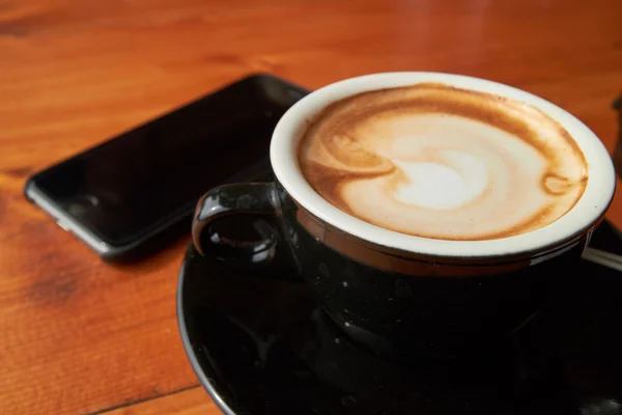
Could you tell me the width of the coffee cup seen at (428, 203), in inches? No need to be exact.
3
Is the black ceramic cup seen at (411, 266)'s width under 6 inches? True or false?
true
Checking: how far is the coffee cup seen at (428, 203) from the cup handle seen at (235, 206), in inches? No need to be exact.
2
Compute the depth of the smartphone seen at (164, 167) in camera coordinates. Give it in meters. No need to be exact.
0.34
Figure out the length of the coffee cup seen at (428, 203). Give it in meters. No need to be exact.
0.12
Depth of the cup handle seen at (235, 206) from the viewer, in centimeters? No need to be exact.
26
